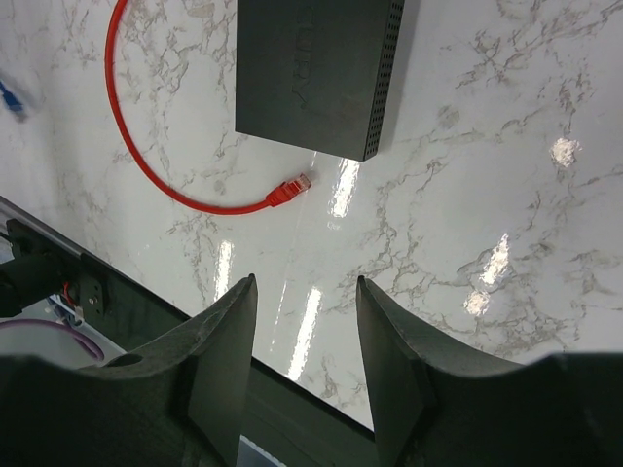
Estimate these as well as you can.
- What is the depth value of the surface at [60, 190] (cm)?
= 45.7
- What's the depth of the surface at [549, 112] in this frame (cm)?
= 20.1
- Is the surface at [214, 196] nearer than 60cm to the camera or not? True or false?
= True.
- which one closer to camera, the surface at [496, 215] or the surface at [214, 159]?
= surface at [496, 215]
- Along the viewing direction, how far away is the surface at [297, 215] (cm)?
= 30.4
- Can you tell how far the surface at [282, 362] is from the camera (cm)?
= 37.7
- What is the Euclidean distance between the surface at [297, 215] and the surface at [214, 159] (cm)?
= 8.9
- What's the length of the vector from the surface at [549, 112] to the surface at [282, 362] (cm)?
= 30.3
